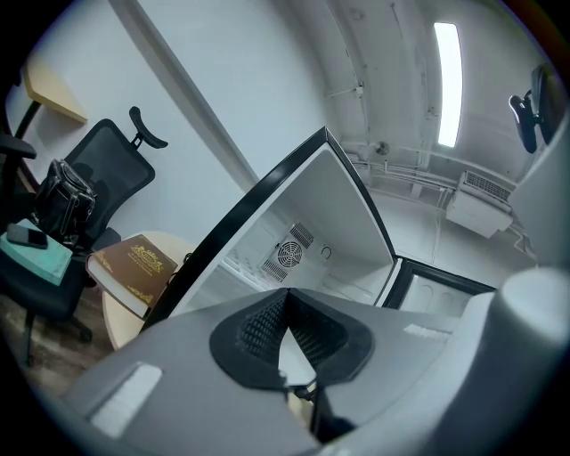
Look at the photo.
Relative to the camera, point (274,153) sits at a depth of 117.8 cm.
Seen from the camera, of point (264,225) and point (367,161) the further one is point (367,161).
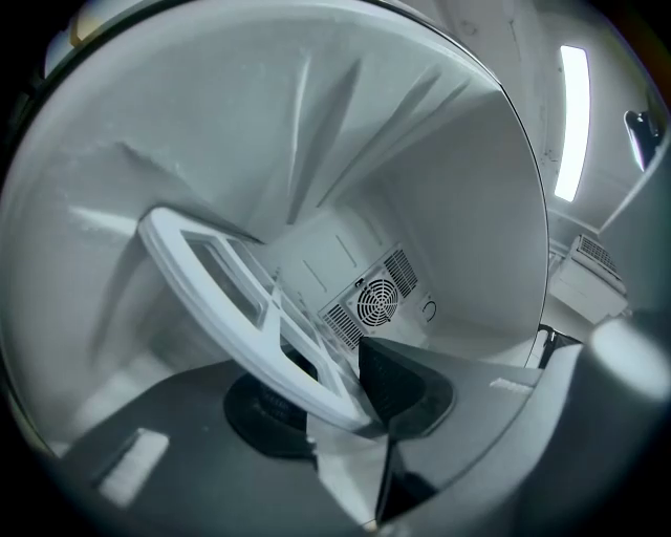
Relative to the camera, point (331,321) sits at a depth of 23.5 cm.
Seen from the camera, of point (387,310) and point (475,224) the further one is point (387,310).
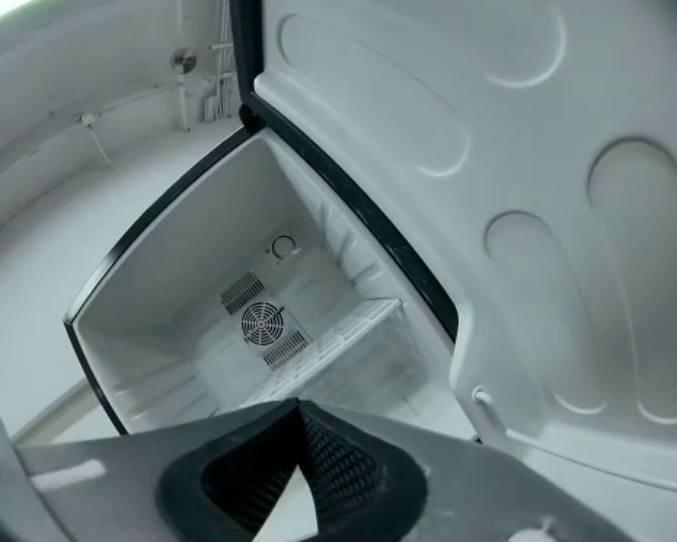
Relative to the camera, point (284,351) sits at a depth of 38.2 cm.
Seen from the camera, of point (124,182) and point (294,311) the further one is point (124,182).
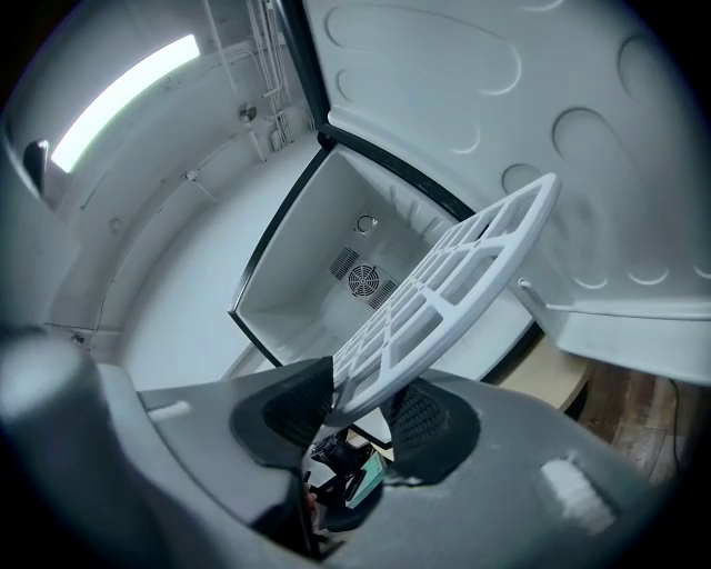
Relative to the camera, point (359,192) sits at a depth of 35.7 cm.
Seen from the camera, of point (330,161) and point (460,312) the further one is point (330,161).
